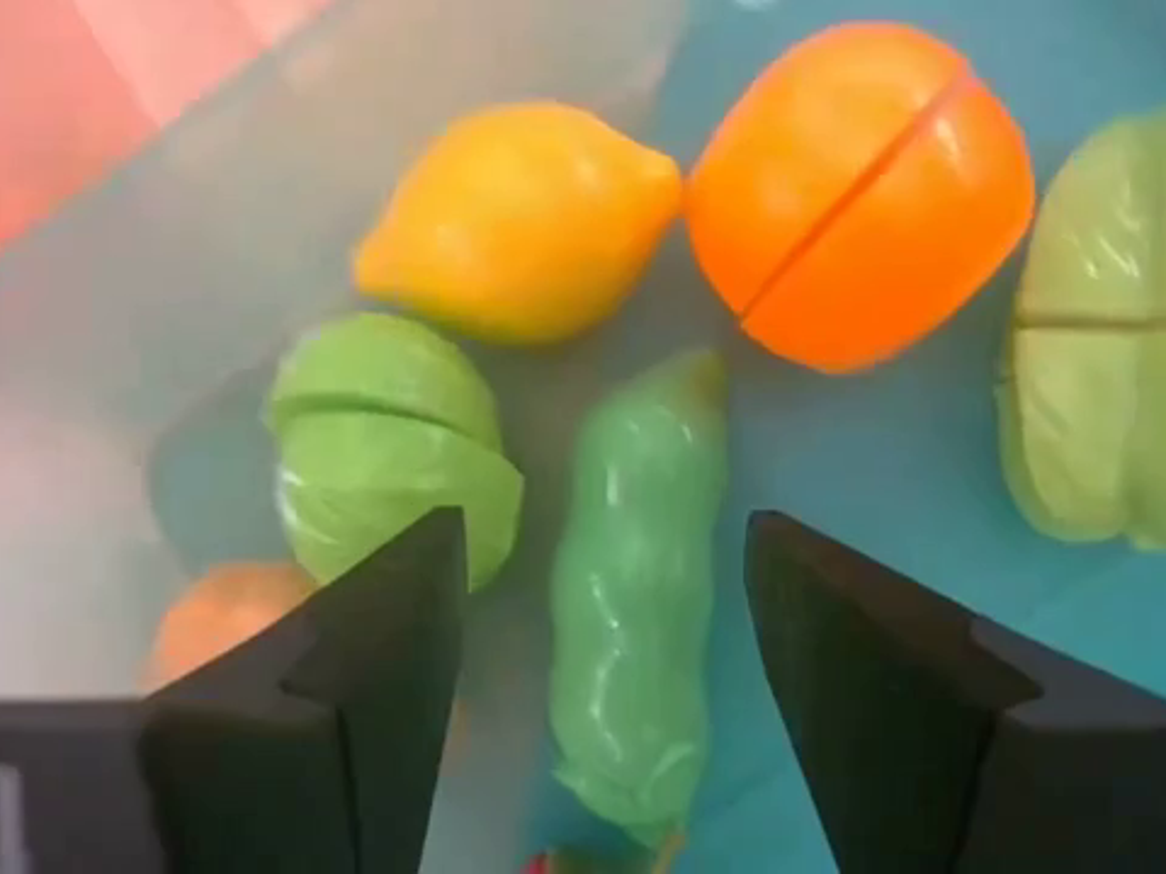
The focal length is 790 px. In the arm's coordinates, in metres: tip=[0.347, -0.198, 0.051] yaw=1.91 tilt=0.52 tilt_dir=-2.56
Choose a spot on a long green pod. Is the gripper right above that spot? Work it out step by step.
Long green pod: at (632, 617)
Going straight down, the gripper lands at: (609, 558)
Gap right in the picture ≈ 0.004 m
Gap up in the picture ≈ -0.010 m
Picture right, in the arm's axes = (cos(yaw), sin(yaw)) = (cos(1.91), sin(1.91)) = (-0.333, 0.943)
Picture up, in the arm's axes = (-sin(yaw), cos(yaw)) = (-0.943, -0.333)
Move = gap right × picture right + gap up × picture up = 0.004 × (-0.333, 0.943) + (-0.010) × (-0.943, -0.333) = (0.008, 0.007) m
Goal = tip + move = (0.347, -0.198) + (0.008, 0.007) = (0.355, -0.191) m
Length of the move = √(0.008² + 0.007²) = 0.011 m
Lined up (within 0.02 m)? 0.011 < 0.02, so yes
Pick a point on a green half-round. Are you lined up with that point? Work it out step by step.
Green half-round: at (394, 450)
Going straight down, the gripper lands at: (609, 558)
Gap right in the picture ≈ -0.035 m
Gap up in the picture ≈ 0.018 m
Picture right, in the arm's axes = (cos(yaw), sin(yaw)) = (cos(1.91), sin(1.91)) = (-0.333, 0.943)
Picture up, in the arm's axes = (-sin(yaw), cos(yaw)) = (-0.943, -0.333)
Move = gap right × picture right + gap up × picture up = -0.035 × (-0.333, 0.943) + 0.018 × (-0.943, -0.333) = (-0.005, -0.039) m
Goal = tip + move = (0.347, -0.198) + (-0.005, -0.039) = (0.342, -0.237) m
Length of the move = √((-0.005)² + (-0.039)²) = 0.039 m
Lined up (within 0.02 m)? 0.039 ≥ 0.02, so no
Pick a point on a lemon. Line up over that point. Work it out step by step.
Lemon: at (513, 219)
Going straight down, the gripper lands at: (609, 558)
Gap right in the picture ≈ -0.015 m
Gap up in the picture ≈ 0.057 m
Picture right, in the arm's axes = (cos(yaw), sin(yaw)) = (cos(1.91), sin(1.91)) = (-0.333, 0.943)
Picture up, in the arm's axes = (-sin(yaw), cos(yaw)) = (-0.943, -0.333)
Move = gap right × picture right + gap up × picture up = -0.015 × (-0.333, 0.943) + 0.057 × (-0.943, -0.333) = (-0.049, -0.033) m
Goal = tip + move = (0.347, -0.198) + (-0.049, -0.033) = (0.298, -0.231) m
Length of the move = √((-0.049)² + (-0.033)²) = 0.059 m
Lined up before the move (within 0.02 m)? 0.059 ≥ 0.02, so no
